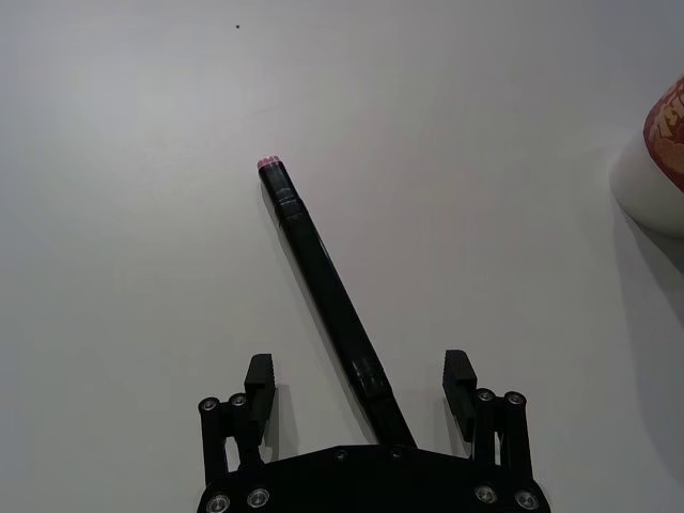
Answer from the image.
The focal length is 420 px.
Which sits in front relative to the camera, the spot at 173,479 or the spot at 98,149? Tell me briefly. Closer: the spot at 173,479
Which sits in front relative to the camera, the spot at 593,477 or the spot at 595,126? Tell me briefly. Closer: the spot at 593,477
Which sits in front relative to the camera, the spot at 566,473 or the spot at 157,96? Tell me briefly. Closer: the spot at 566,473
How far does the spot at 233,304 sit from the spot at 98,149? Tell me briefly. Close to 110 mm.
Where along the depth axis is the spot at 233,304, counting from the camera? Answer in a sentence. Its depth is about 199 mm.
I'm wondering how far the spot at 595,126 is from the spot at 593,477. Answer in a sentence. That's roughly 191 mm.
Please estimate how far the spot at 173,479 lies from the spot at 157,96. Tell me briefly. About 191 mm.
